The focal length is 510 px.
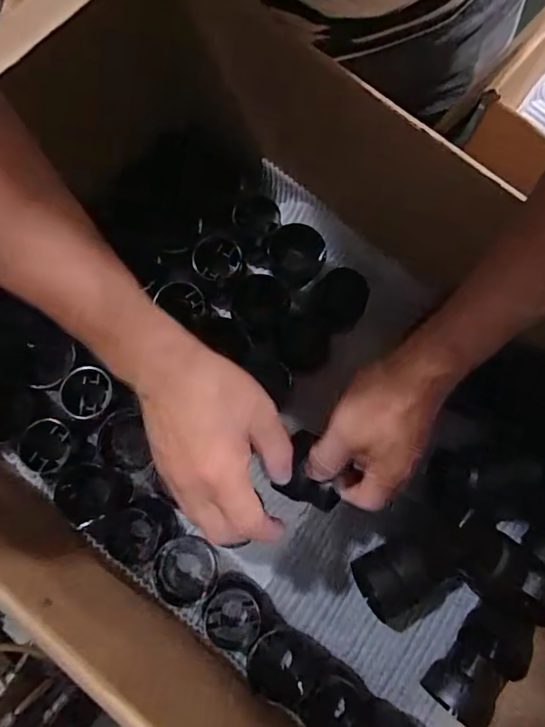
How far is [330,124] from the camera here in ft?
1.560

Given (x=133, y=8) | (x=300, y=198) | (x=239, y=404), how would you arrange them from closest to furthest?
(x=239, y=404), (x=133, y=8), (x=300, y=198)

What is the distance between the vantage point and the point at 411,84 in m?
0.515

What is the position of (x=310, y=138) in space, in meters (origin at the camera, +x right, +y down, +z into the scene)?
(0.037, -0.216, 0.486)

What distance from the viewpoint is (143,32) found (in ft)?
1.437

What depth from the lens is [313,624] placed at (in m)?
0.457

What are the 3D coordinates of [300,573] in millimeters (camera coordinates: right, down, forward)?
(26, 193, 466)

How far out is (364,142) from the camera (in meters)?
0.472

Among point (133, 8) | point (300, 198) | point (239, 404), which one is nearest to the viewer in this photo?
point (239, 404)

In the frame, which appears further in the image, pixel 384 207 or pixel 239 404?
pixel 384 207

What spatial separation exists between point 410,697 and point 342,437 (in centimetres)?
26.5

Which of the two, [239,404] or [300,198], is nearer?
[239,404]

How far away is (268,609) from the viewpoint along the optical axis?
451mm

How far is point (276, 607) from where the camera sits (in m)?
0.459

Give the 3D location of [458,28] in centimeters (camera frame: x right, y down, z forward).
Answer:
(18.1, -32.6, 49.3)

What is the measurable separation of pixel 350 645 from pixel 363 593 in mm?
49

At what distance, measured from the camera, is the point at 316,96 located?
46.3cm

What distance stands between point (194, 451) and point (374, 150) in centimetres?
33.2

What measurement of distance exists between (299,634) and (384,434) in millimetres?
233

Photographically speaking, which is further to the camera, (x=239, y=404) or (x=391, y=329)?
(x=391, y=329)

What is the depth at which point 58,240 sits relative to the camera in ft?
0.891

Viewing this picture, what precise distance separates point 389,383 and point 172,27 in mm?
365

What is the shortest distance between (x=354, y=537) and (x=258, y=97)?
1.378 ft
